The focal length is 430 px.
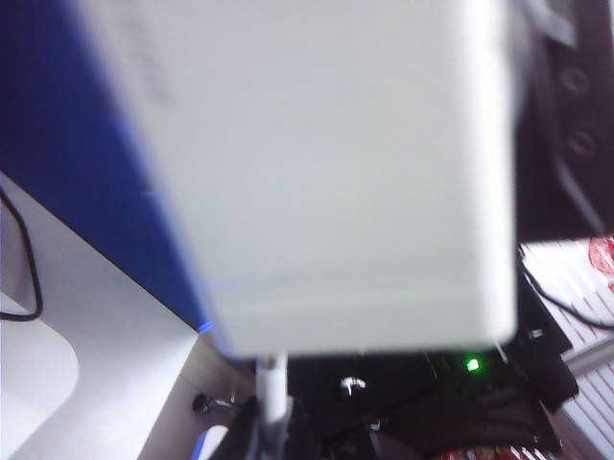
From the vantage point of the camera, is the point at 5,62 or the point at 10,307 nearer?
the point at 10,307

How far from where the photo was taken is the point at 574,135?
0.358 feet

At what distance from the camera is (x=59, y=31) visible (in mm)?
499

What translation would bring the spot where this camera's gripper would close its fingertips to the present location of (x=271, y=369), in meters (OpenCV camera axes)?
(0.000, -0.008, -0.001)

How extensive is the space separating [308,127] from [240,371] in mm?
1833

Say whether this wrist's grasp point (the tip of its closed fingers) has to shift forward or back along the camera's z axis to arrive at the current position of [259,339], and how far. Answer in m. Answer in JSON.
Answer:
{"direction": "back", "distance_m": 0.029}

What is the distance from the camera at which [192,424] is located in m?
1.44

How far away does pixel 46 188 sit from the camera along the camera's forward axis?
1.966 ft

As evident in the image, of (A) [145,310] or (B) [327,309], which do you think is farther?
(A) [145,310]

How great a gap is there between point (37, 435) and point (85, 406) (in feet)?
0.19

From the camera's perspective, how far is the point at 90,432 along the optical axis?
483mm

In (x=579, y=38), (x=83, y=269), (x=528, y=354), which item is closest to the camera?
(x=579, y=38)

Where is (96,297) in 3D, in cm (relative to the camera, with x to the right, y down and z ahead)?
(-29.6, 9.0, 59.1)

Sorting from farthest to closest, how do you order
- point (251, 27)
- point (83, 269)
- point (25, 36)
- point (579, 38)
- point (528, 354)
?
point (83, 269) → point (25, 36) → point (528, 354) → point (579, 38) → point (251, 27)

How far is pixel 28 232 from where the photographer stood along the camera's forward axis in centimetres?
57.0

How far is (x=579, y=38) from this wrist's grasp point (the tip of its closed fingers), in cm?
11.3

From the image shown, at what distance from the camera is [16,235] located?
555mm

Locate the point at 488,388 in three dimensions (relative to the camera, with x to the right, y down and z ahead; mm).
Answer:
(186, 169, 469)

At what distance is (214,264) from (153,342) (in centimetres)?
61.7

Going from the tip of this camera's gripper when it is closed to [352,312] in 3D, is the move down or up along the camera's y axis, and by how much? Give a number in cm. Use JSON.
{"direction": "up", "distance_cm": 2.6}

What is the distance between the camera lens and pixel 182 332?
67.2 centimetres

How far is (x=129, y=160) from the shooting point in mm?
568

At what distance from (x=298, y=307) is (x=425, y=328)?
0.02 m

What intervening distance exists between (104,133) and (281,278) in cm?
57.3

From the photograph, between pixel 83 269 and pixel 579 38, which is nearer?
pixel 579 38

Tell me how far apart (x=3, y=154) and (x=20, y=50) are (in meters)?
0.15

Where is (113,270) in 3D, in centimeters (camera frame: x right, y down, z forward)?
(-29.4, 5.8, 63.8)
